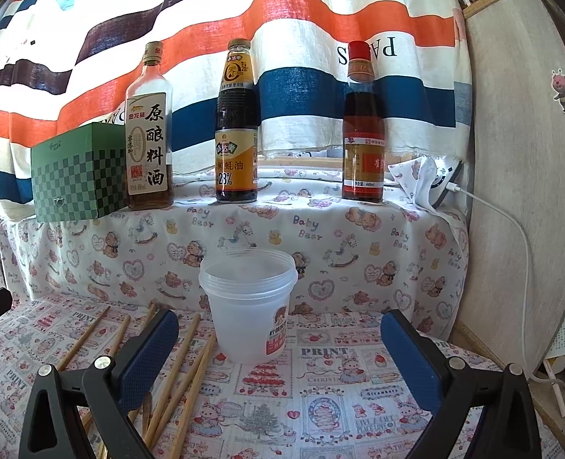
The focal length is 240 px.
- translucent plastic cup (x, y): x=248, y=302
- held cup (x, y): No held cup in view
